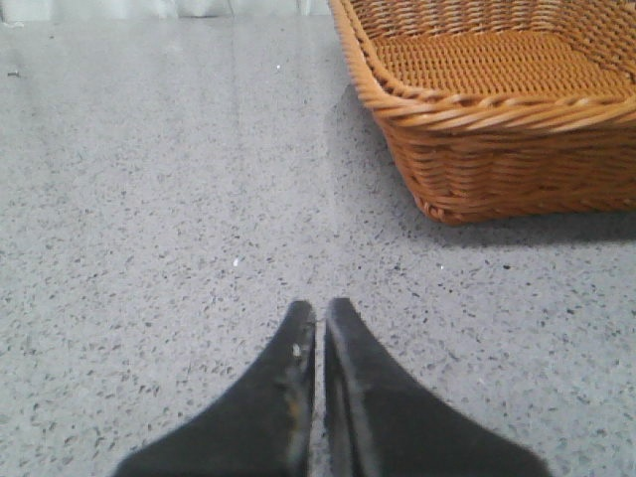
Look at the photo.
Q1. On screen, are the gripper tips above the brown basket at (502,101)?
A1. no

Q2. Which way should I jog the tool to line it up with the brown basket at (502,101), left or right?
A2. right

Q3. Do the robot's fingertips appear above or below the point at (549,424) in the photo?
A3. above

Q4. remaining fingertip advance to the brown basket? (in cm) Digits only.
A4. 7.9

